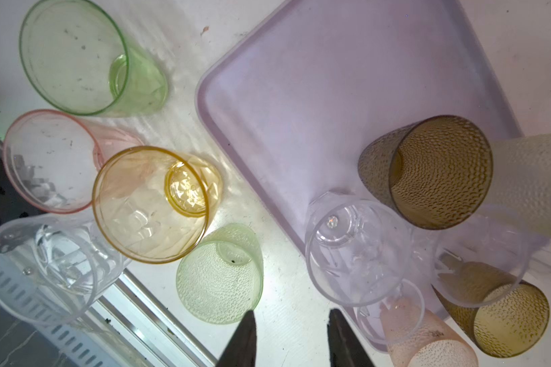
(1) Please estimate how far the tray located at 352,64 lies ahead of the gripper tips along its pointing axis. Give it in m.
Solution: 0.205
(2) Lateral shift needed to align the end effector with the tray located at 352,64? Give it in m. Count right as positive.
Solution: 0.062
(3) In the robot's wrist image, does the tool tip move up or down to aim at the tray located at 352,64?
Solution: up
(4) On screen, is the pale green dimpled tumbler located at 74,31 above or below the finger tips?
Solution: above
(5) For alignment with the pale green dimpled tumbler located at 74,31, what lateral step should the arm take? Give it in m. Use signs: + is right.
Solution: -0.173
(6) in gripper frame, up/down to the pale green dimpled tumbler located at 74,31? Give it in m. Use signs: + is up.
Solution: 0.116
